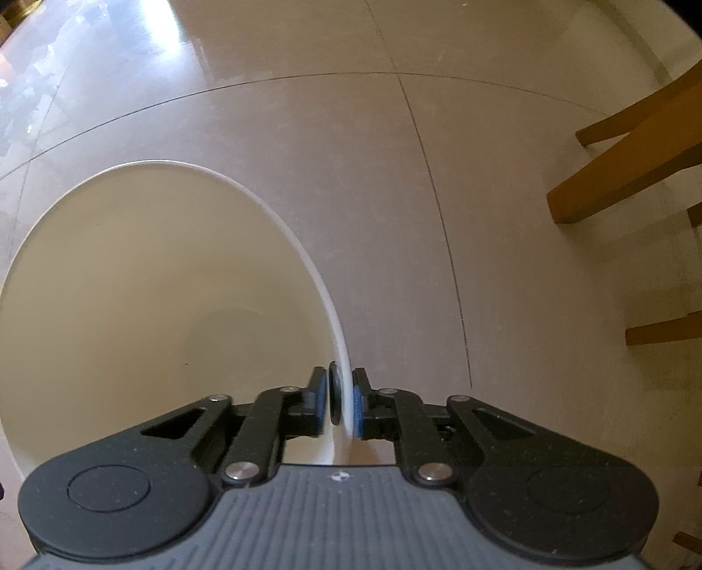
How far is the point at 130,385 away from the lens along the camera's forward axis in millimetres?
192

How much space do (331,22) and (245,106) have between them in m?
0.268

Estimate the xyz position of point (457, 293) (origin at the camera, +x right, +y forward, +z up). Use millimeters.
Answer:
(156, 399, 2)

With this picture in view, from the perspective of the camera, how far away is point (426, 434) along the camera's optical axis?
0.227 ft

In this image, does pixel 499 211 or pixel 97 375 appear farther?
pixel 499 211

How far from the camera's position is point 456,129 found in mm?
441

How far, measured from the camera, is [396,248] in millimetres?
402

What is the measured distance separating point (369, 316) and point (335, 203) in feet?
0.476

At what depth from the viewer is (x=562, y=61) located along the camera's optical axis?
0.525 metres

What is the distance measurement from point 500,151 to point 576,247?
198 mm

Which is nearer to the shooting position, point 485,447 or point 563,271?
point 485,447

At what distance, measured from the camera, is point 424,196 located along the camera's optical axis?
0.416 m

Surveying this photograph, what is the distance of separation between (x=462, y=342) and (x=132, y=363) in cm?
35.5

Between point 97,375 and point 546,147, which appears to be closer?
point 97,375

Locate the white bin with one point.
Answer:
(144,281)

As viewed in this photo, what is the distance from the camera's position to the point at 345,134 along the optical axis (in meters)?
0.423

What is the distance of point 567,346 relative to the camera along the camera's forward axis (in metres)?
0.401

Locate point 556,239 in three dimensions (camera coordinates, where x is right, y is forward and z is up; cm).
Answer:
(34.7, 42.7, 8.7)
